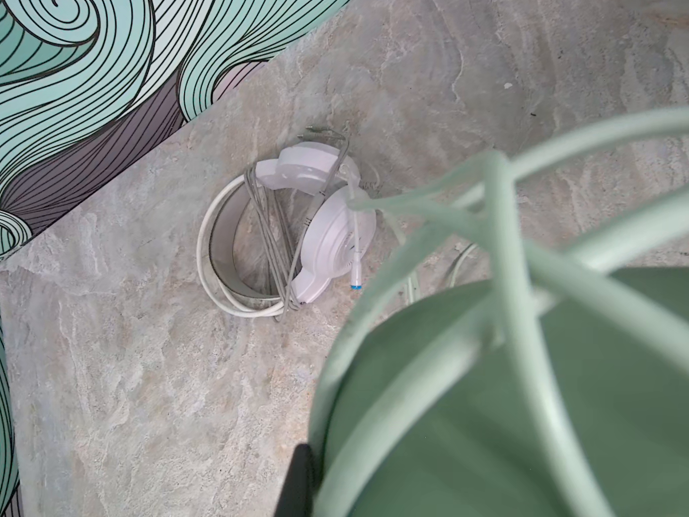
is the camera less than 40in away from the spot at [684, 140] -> Yep
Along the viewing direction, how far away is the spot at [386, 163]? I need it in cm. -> About 42.9cm
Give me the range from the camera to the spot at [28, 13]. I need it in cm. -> About 35.7cm
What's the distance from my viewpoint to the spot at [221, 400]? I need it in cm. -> About 39.7cm
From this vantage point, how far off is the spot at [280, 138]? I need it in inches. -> About 18.8in
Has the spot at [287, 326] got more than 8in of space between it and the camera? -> Yep
